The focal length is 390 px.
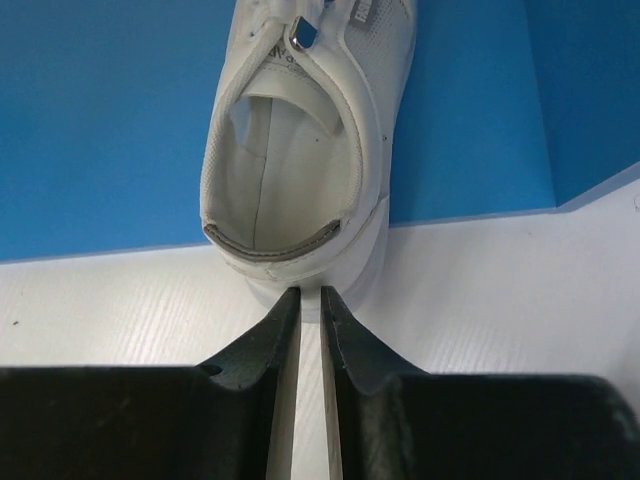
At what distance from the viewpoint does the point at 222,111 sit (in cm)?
14.8

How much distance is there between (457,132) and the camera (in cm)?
20.7

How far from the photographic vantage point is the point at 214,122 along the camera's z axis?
14.8 centimetres

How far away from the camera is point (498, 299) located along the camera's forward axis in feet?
0.661

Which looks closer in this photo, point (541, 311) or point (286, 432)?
point (286, 432)

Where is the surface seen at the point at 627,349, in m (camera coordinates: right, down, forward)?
(0.149, 0.051, 0.187)

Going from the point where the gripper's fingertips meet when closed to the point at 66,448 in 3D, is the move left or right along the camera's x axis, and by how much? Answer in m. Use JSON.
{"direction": "left", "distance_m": 0.016}

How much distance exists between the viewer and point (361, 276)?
0.175 meters

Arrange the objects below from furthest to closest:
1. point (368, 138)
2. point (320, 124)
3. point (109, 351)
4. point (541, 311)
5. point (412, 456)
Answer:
1. point (109, 351)
2. point (541, 311)
3. point (320, 124)
4. point (368, 138)
5. point (412, 456)

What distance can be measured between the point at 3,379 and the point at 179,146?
0.227 metres

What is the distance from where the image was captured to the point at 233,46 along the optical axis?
0.153 metres

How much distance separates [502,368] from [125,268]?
8.92 inches

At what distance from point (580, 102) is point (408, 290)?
11.4 centimetres

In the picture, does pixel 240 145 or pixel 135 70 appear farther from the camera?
pixel 135 70

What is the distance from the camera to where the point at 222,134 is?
15.0 centimetres

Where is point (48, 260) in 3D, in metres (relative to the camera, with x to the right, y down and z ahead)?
(-0.182, 0.012, 0.260)

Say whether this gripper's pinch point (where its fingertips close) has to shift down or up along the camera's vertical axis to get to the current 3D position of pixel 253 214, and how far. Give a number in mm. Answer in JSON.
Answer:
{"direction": "up", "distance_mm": 32}

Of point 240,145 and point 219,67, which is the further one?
point 219,67

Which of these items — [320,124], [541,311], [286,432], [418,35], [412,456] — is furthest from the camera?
[418,35]

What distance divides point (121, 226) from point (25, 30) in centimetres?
17.3

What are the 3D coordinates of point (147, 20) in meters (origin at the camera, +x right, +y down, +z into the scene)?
(-0.115, -0.149, 0.258)

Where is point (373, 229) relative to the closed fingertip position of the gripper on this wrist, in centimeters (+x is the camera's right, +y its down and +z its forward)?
(2.6, -2.6, 1.3)

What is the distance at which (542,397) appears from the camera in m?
0.033

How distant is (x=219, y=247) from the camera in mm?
139

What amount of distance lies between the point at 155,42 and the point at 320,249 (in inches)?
8.22

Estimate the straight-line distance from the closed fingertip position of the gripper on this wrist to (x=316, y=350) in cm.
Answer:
7.8

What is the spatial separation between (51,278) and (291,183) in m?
0.193
